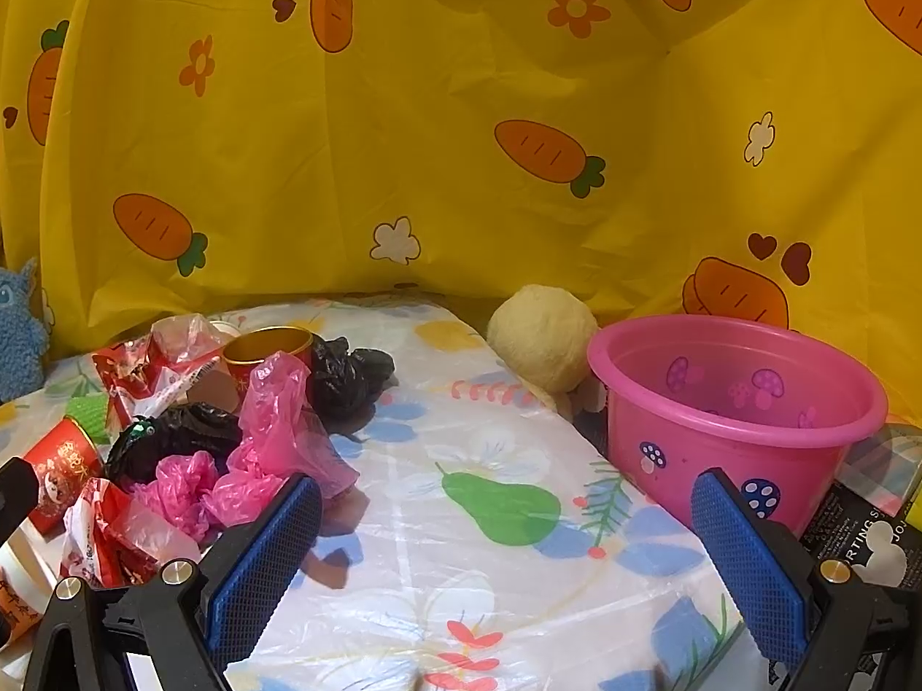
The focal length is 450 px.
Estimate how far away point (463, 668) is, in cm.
17.4
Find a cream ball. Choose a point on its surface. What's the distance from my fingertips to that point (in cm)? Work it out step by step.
Where the fingertips would meet: at (505, 478), depth ~ 12.9 cm
Cream ball: at (543, 337), depth ~ 53.5 cm
Forward = object depth - fingertip depth = 53.5 - 12.9 = 40.6 cm
Right of the fingertips ~ 4.8 cm
Down from the fingertips ~ -5.7 cm
Straight-line distance = sqrt(forward**2 + right**2 + down**2) = sqrt(40.6**2 + 4.8**2 + (-5.7)**2) = 41.3 cm
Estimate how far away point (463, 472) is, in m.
0.31
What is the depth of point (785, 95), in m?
0.38
